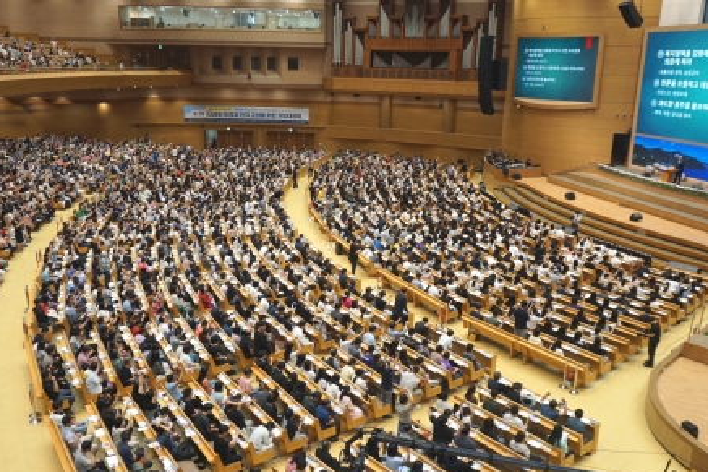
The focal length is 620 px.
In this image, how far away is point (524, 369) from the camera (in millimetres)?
10264

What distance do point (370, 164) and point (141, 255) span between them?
1426cm

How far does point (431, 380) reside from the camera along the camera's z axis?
30.3 feet

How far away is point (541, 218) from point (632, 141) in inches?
185

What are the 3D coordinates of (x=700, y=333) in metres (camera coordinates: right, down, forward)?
(5.78, 1.62, 10.36)

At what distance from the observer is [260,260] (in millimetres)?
14076

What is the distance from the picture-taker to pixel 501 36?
27.8m

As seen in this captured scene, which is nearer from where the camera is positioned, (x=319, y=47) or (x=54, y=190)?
(x=54, y=190)

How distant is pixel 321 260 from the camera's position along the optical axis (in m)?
14.1

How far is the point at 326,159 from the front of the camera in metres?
30.1

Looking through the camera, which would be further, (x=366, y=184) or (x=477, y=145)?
(x=477, y=145)

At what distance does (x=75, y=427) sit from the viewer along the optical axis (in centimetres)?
738

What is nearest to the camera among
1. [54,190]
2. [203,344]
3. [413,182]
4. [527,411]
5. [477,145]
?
[527,411]

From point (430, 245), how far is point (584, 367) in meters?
6.24

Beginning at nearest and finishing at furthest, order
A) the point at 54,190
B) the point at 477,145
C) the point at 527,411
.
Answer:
the point at 527,411 < the point at 54,190 < the point at 477,145

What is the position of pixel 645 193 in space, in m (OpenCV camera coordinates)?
(8.50, -1.22, 18.18)

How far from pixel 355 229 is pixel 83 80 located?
1458 cm

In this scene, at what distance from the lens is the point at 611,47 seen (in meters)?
20.8

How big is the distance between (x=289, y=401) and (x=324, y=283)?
15.0ft

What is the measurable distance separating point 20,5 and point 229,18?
9412 millimetres

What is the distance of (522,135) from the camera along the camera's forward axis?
24.8m

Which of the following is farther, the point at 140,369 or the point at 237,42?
the point at 237,42

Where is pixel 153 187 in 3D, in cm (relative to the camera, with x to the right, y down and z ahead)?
(-657, -159, 2038)
